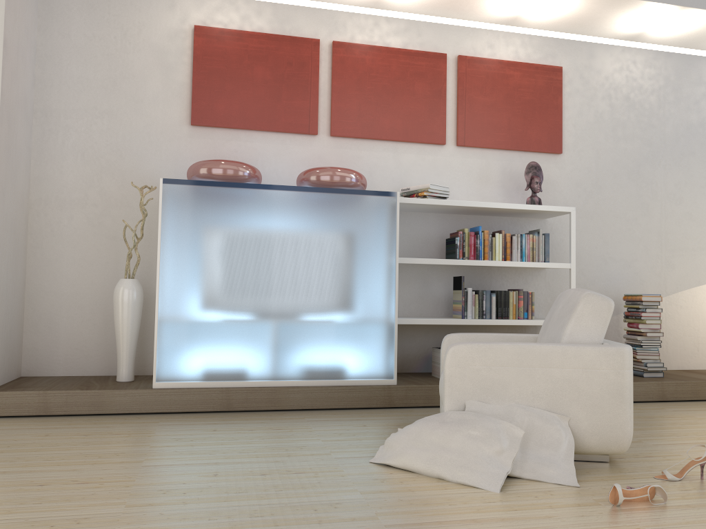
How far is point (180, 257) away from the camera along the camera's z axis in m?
4.09

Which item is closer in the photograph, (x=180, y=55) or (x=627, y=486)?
(x=627, y=486)

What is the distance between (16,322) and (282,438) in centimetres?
225

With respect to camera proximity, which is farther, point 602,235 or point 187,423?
point 602,235

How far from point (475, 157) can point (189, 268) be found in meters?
2.68

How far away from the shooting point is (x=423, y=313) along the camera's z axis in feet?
16.9

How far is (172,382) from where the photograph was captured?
13.2 feet

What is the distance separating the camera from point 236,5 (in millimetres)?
4928

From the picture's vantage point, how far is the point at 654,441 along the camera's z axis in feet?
11.4

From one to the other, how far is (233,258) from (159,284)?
51cm

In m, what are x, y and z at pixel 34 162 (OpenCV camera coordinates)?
(-2.36, -0.75, 4.54)

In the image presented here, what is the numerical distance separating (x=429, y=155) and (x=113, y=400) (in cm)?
314

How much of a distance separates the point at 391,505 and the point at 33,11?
4.30 meters

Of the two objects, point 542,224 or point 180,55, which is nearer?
point 180,55

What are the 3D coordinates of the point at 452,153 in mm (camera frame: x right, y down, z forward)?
(862, -963, 5289)

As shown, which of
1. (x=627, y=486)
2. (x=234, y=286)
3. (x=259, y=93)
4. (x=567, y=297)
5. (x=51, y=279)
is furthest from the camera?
(x=259, y=93)

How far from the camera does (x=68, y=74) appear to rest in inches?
182

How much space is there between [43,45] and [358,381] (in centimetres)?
343

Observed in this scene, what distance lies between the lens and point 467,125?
5292 mm

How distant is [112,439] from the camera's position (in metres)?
3.28

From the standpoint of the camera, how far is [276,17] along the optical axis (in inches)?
197

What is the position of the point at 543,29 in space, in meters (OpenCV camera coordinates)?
(1.72, -2.13, 5.52)

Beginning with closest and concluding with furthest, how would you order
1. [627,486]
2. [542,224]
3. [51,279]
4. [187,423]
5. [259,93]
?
[627,486], [187,423], [51,279], [259,93], [542,224]
